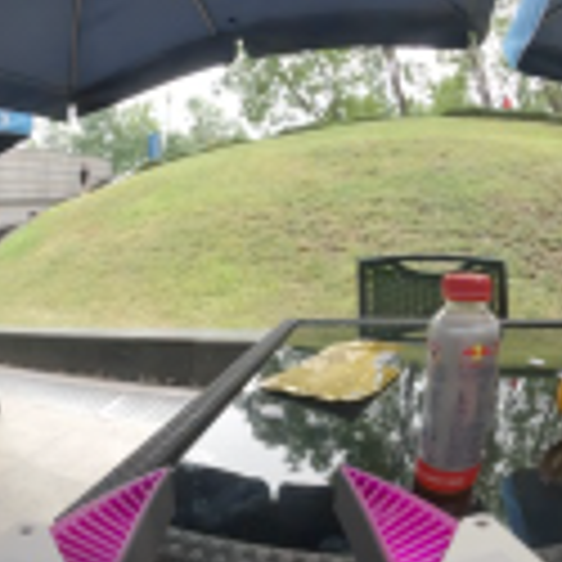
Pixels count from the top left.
the surface at (x=510, y=415) z-depth	396 mm.
the surface at (x=47, y=415) z-depth	2018 mm.
the surface at (x=24, y=415) z-depth	1989 mm.
the surface at (x=236, y=532) z-depth	251 mm.
